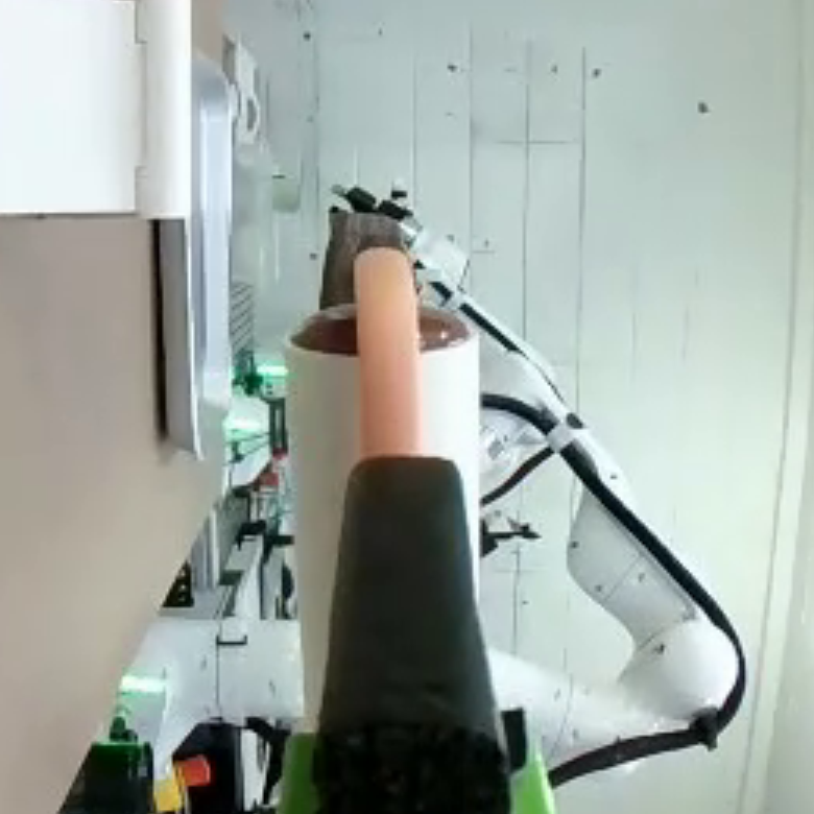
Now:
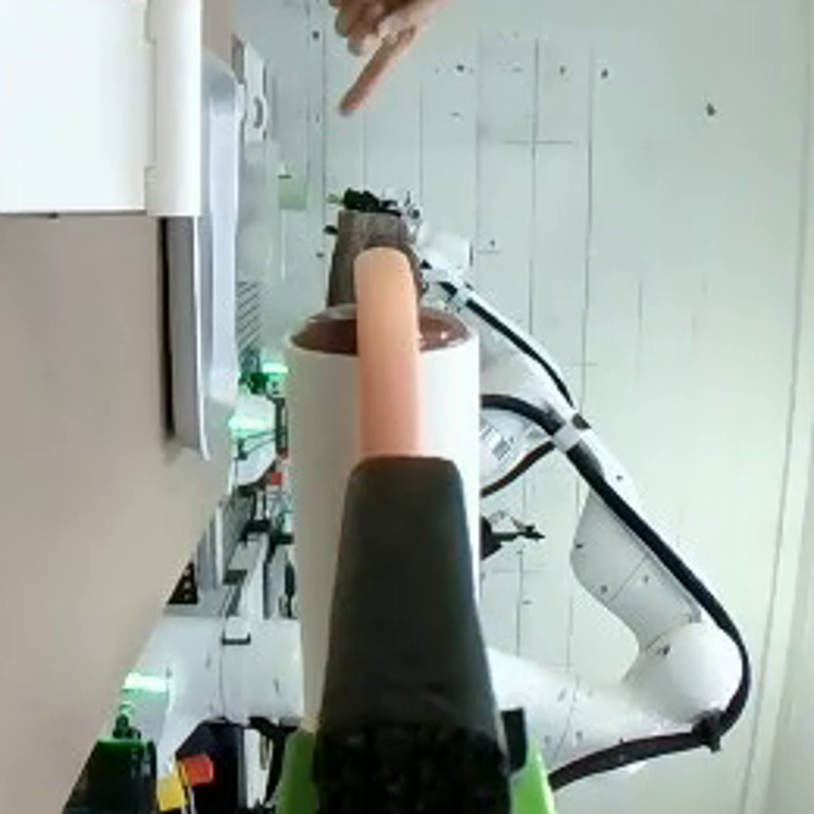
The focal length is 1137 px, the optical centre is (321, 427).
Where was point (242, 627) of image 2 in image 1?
[238, 629]
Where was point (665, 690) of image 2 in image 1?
[661, 688]
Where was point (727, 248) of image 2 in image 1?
[721, 246]
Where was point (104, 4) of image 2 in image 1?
[94, 6]
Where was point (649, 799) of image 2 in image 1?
[647, 798]
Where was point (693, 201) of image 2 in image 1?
[686, 199]
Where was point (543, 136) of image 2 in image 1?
[535, 135]
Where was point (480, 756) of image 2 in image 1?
on the gripper
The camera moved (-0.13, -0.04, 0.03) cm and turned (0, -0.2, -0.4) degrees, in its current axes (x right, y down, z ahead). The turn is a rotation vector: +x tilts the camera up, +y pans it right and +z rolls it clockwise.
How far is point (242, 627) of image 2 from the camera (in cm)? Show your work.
In image 1: (238, 629)
Lens distortion: small
Corrected for the turn = (238, 629) rotated by (0, 0.2, 0.4) degrees = (241, 628)
Parallax in x = 241 - 242 = -1 px, too small to triangulate
Depth ~ 121.5 cm
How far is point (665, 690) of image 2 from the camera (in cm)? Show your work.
In image 1: (661, 688)
Lens distortion: too large to triangulate
Depth ~ 113.4 cm
